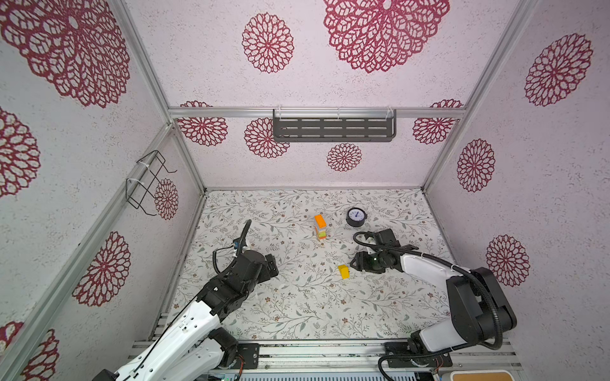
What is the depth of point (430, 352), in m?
0.63
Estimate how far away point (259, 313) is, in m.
0.84
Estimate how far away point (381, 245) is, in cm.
76.5
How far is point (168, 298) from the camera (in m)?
0.89
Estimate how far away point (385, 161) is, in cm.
117.0
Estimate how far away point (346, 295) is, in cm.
88.4
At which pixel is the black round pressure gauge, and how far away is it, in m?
(356, 217), 1.093 m
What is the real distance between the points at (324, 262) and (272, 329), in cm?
31.9
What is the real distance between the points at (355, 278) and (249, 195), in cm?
65.9
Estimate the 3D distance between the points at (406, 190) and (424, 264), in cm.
74.6
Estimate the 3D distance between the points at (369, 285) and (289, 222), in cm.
44.7
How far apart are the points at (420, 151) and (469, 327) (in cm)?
86.6
